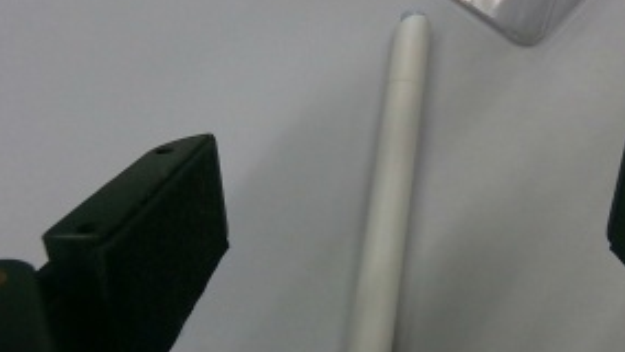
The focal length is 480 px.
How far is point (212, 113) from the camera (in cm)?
18.4
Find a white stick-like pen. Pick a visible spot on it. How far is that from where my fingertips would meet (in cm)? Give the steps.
Where the fingertips would meet: at (427, 189), depth: about 11.2 cm
White stick-like pen: at (386, 221), depth: about 15.1 cm
Forward = object depth - fingertip depth = 15.1 - 11.2 = 3.9 cm
Right of the fingertips: about -1.0 cm
Down from the fingertips: about 1.1 cm
Distance = sqrt(forward^2 + right^2 + down^2) = sqrt(3.9^2 + (-1.0)^2 + 1.1^2) = 4.2 cm
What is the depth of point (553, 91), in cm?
16.7
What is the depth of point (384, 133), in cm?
16.0
